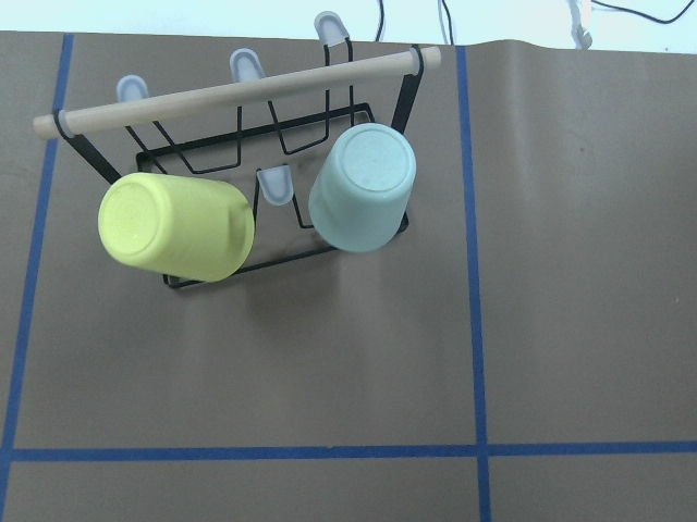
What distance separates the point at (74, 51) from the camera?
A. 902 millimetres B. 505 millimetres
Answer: B.
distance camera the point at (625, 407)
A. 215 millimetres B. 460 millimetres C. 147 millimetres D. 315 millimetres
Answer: B.
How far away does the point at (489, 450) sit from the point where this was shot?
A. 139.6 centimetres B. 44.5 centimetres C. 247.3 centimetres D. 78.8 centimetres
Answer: B.
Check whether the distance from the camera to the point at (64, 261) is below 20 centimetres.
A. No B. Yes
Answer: A.
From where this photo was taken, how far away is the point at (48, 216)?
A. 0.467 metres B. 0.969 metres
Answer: A.
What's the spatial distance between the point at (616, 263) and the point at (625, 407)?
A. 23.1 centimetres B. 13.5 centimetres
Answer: B.
